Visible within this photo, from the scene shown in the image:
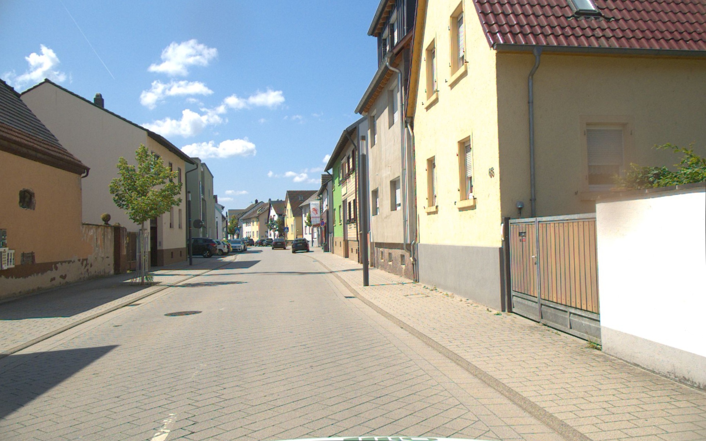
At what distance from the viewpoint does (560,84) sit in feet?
38.2

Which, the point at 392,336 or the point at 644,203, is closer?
the point at 644,203

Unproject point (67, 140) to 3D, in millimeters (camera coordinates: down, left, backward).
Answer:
(-3970, 15814, -32244)

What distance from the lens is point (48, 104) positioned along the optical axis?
32.5 m

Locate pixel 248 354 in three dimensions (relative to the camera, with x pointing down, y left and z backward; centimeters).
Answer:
(175, 147, -794)

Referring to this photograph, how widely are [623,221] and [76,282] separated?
20.6 meters

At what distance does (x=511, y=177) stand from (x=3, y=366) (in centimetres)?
882

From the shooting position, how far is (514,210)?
11.4 metres

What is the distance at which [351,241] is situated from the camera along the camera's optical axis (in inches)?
1494

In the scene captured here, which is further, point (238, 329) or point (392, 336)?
point (238, 329)

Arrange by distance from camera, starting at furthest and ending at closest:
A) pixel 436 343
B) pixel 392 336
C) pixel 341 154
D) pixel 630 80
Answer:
pixel 341 154 → pixel 630 80 → pixel 392 336 → pixel 436 343

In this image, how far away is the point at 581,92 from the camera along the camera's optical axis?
1126 centimetres

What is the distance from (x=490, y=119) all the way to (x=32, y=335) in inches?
367

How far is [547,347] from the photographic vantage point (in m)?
7.73

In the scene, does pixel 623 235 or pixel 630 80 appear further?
pixel 630 80

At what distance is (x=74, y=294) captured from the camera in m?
17.8

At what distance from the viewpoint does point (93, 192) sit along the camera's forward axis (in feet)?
107

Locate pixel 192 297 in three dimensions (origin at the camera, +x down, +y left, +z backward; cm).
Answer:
(216, 463, -1657)

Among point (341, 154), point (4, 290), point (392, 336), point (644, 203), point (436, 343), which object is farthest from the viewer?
point (341, 154)

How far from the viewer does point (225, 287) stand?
64.9 ft

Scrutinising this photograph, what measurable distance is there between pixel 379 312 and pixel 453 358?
4.95 m

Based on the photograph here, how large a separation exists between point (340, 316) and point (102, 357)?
464 cm

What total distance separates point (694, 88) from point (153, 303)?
13.5 metres
